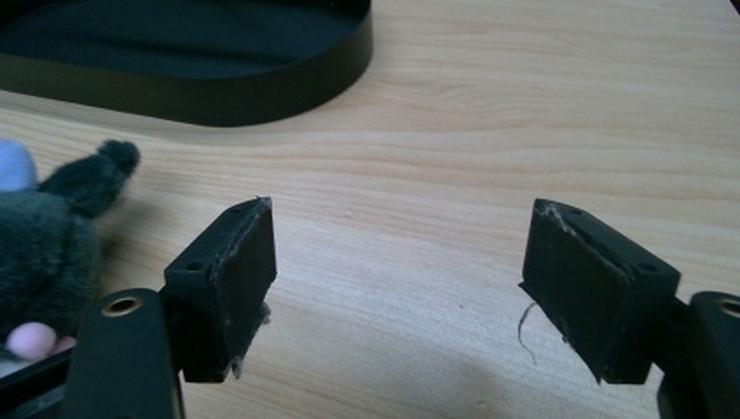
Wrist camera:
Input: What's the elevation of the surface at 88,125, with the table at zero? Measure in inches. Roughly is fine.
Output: 0 inches
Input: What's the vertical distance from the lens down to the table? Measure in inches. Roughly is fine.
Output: 5 inches
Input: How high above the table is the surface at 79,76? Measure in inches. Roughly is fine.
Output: 1 inch
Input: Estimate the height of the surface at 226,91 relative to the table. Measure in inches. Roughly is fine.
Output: 1 inch
